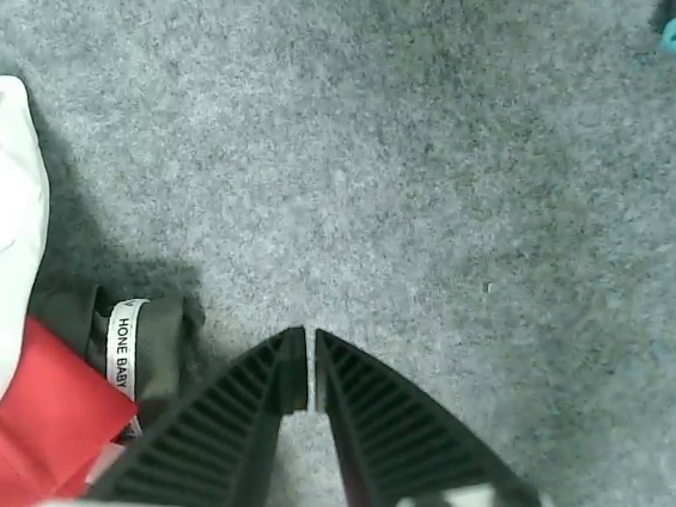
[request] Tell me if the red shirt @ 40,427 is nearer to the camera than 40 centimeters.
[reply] Yes.
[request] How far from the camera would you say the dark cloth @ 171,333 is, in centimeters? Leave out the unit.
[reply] 19.0
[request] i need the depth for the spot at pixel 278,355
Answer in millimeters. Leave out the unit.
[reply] 124
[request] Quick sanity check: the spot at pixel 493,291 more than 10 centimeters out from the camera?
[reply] Yes.
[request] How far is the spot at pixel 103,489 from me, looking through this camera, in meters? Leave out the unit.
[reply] 0.083
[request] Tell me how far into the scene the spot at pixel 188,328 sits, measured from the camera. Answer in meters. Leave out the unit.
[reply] 0.223
